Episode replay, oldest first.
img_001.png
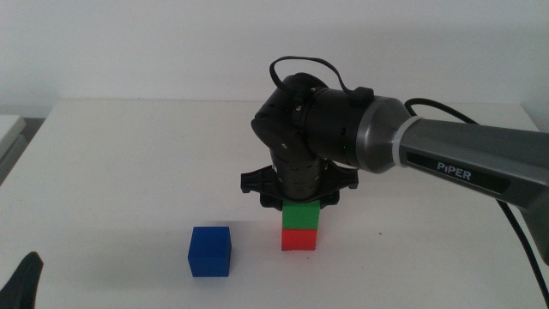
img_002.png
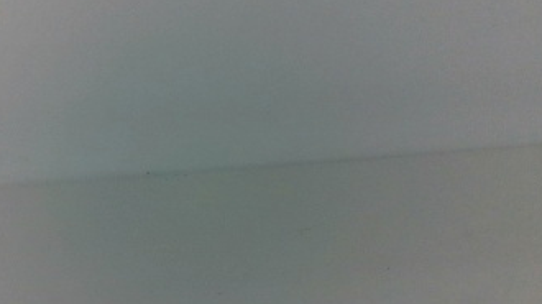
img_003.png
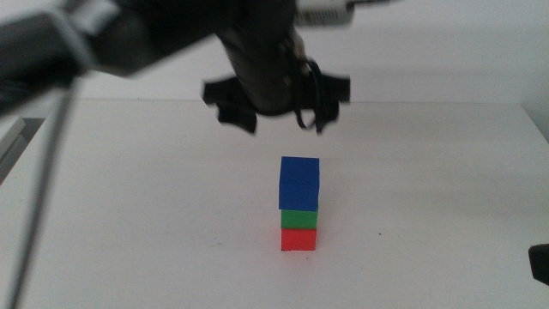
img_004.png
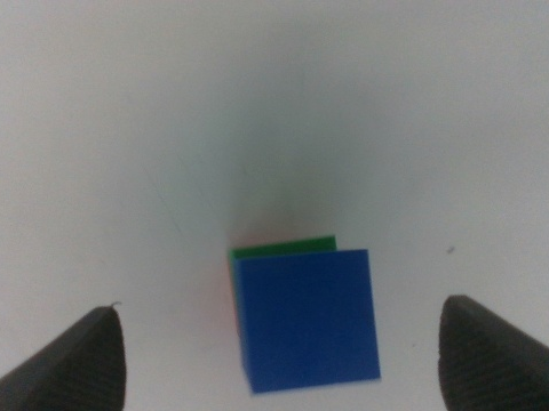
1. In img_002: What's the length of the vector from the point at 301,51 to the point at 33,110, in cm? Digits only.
22.6
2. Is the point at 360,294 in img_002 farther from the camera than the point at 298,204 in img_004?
Yes.
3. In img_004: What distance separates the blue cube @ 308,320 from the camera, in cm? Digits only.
21.1
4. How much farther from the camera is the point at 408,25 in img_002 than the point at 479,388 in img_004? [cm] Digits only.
51.4
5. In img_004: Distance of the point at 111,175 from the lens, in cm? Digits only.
31.4
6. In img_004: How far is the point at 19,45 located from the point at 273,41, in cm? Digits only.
15.4
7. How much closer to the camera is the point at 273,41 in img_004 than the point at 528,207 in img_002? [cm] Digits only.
23.8
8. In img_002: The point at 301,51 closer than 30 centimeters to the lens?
No.
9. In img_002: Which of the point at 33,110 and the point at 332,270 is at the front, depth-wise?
point at 332,270
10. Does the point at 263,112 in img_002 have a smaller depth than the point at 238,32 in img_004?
No.
